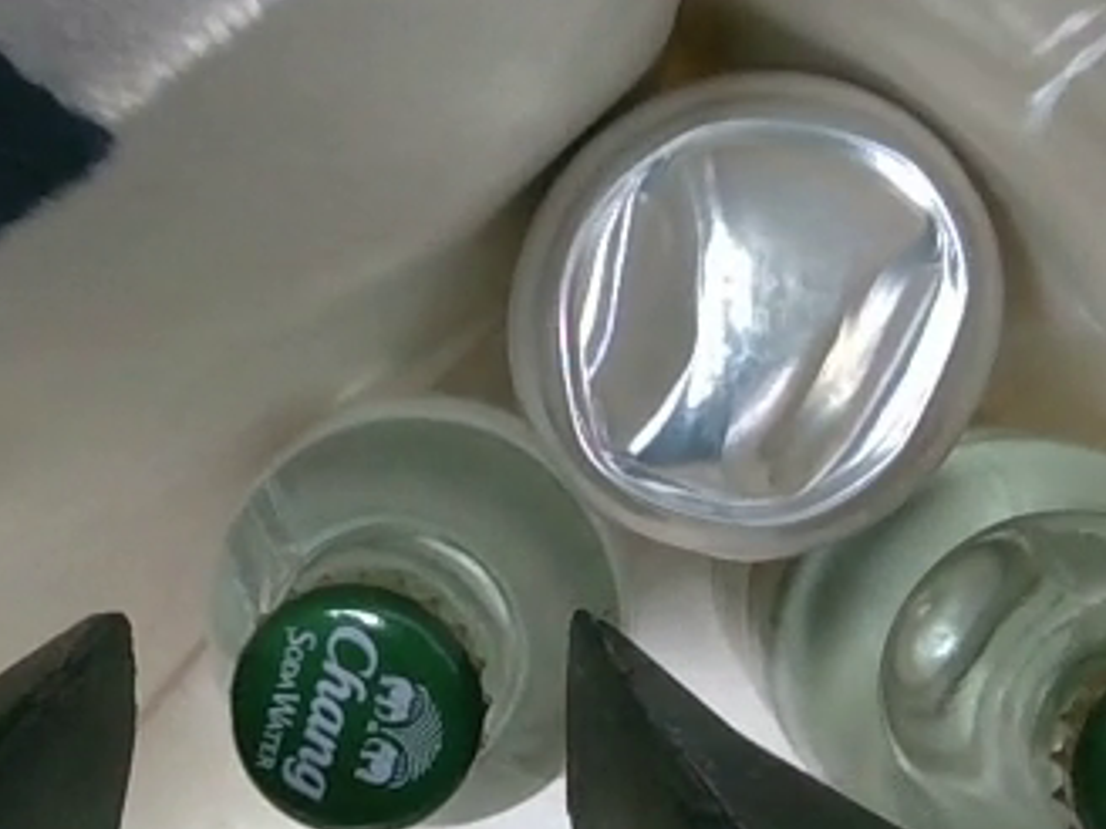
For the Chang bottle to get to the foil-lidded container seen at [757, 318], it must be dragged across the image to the right.
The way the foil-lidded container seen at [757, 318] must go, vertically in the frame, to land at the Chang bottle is down.
